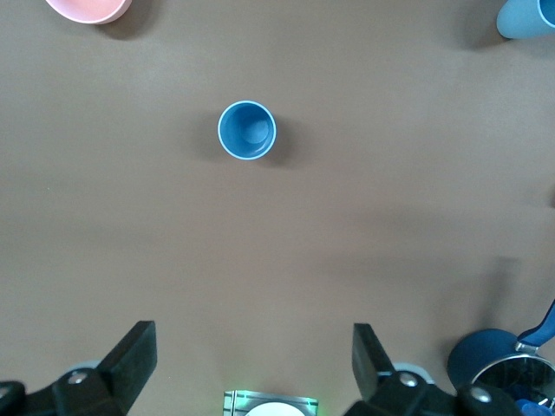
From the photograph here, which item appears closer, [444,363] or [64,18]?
[64,18]

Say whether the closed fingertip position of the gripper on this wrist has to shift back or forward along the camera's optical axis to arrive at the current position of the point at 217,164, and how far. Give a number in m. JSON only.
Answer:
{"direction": "forward", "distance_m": 0.407}

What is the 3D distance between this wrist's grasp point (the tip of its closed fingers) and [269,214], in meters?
0.432

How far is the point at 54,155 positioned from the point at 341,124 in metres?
0.491

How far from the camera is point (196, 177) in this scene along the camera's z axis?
1.895 feet

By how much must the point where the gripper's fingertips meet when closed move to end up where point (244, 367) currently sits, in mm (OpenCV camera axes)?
(-60, 260, 513)

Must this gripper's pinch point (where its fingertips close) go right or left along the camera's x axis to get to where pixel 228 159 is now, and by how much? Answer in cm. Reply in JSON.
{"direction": "left", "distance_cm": 7.6}

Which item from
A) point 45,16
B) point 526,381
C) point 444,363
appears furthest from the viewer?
point 444,363

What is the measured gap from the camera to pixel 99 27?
1.700 feet

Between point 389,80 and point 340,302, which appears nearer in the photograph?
point 389,80

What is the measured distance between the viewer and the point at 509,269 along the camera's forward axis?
0.611 metres

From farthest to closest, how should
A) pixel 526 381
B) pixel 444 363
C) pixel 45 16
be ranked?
pixel 444 363 > pixel 526 381 > pixel 45 16

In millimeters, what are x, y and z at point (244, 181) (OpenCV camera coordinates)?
(-60, -48, 578)

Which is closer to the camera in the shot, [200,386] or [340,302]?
[340,302]

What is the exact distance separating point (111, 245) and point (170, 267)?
11.4 centimetres

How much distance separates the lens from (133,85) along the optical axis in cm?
54.0

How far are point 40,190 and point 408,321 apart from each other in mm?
720

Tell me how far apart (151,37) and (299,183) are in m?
0.330

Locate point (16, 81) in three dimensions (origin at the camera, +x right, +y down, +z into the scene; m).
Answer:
(-0.429, -0.209, 0.541)

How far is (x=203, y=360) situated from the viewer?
0.674 meters

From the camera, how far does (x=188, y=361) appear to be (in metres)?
0.676

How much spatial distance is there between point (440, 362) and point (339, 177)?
17.09 inches

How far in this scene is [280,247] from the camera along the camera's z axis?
608 mm

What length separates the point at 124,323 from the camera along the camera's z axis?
65.6 centimetres

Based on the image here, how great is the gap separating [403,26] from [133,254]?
0.595m

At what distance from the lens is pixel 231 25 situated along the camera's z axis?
0.514 meters

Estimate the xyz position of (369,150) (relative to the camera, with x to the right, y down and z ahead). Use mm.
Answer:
(150, -99, 560)
